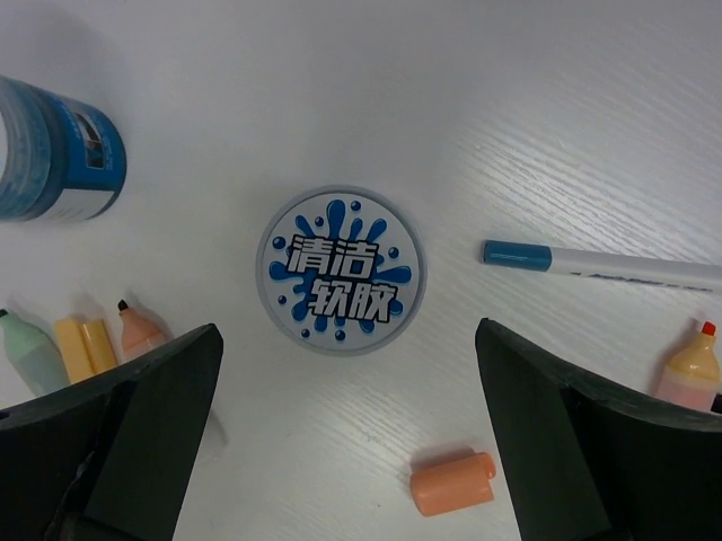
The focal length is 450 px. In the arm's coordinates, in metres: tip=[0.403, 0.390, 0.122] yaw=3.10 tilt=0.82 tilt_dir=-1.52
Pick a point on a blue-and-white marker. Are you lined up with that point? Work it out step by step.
Blue-and-white marker: at (693, 276)
Where the gripper would land if lowered vertically: (353, 323)
Gap right in the picture ≈ 0.159 m
Gap up in the picture ≈ 0.013 m
Picture right, in the arm's axes = (cos(yaw), sin(yaw)) = (cos(3.10), sin(3.10)) = (-0.999, 0.042)
Picture up, in the arm's axes = (-sin(yaw), cos(yaw)) = (-0.042, -0.999)
Move = gap right * picture right + gap up * picture up = 0.159 * (-0.999, 0.042) + 0.013 * (-0.042, -0.999) = (-0.159, -0.006) m
Target = tip + move = (0.403, 0.390) + (-0.159, -0.006) = (0.244, 0.384) m
Length of the move = sqrt((-0.159)^2 + (-0.006)^2) = 0.159 m
Lined up (within 0.02 m)? 0.159 >= 0.02, so no
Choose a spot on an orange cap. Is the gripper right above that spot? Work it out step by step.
Orange cap: at (455, 485)
Where the gripper would land if lowered vertically: (353, 323)
Gap right in the picture ≈ 0.043 m
Gap up in the picture ≈ -0.092 m
Picture right, in the arm's axes = (cos(yaw), sin(yaw)) = (cos(3.10), sin(3.10)) = (-0.999, 0.042)
Picture up, in the arm's axes = (-sin(yaw), cos(yaw)) = (-0.042, -0.999)
Move = gap right * picture right + gap up * picture up = 0.043 * (-0.999, 0.042) + (-0.092) * (-0.042, -0.999) = (-0.039, 0.094) m
Target = tip + move = (0.403, 0.390) + (-0.039, 0.094) = (0.364, 0.484) m
Length of the move = sqrt((-0.039)^2 + 0.094^2) = 0.102 m
Lined up (within 0.02 m)? 0.102 >= 0.02, so no
